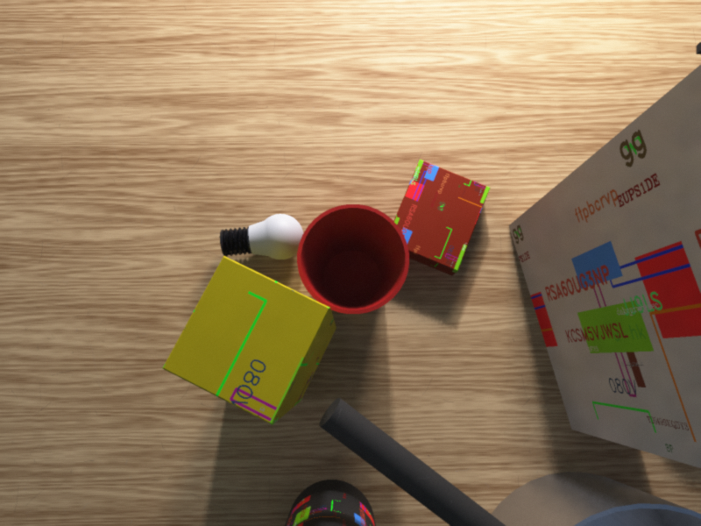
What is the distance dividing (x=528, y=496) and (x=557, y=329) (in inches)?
5.50

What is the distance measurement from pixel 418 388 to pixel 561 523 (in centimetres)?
15.6

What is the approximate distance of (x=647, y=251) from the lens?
29.3 centimetres

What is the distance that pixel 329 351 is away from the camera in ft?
1.546

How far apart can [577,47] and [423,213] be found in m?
0.253

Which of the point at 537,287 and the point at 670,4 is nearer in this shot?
the point at 537,287

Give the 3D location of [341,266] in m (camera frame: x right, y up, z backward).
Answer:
(-0.009, -0.003, -0.482)

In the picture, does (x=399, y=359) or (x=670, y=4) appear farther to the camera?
(x=670, y=4)

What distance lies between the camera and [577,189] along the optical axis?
35.3cm

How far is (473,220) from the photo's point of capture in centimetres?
46.8

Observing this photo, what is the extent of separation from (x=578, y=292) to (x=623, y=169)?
0.118 m

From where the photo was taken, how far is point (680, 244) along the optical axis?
0.266 m

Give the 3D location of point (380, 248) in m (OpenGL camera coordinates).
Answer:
(0.026, 0.013, -0.446)

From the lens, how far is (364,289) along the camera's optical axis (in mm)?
478

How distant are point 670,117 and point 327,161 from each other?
0.313 metres

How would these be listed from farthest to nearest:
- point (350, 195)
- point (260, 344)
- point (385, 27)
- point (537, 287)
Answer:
point (385, 27) → point (350, 195) → point (537, 287) → point (260, 344)

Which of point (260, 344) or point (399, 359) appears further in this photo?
point (399, 359)

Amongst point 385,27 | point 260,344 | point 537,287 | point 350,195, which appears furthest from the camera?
point 385,27

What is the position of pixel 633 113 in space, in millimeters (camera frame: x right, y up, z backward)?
(286, 151, -518)

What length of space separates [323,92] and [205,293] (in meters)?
0.299

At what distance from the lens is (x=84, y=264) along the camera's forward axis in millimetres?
485

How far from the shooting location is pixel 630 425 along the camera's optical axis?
357mm

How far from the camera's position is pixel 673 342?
0.290 metres
